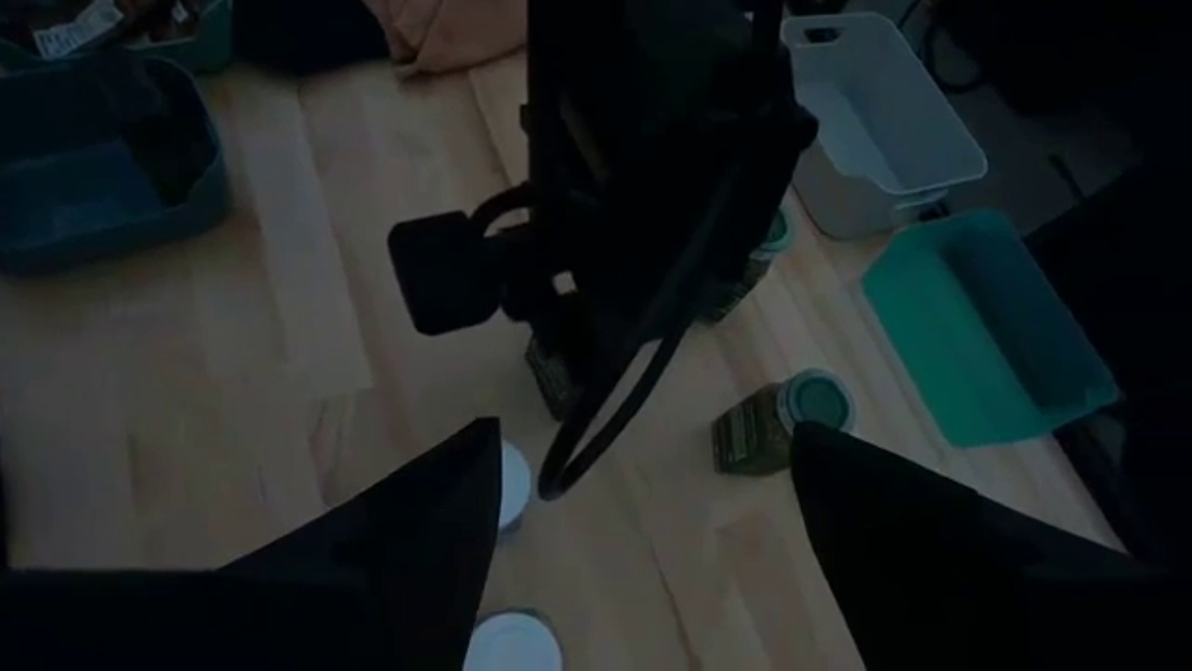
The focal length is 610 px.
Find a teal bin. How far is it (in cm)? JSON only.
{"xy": [1008, 369], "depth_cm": 54.2}
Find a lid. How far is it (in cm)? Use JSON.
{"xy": [812, 397], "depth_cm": 35.2}
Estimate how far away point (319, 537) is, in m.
0.064
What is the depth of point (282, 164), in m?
0.445
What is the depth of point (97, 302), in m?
0.375
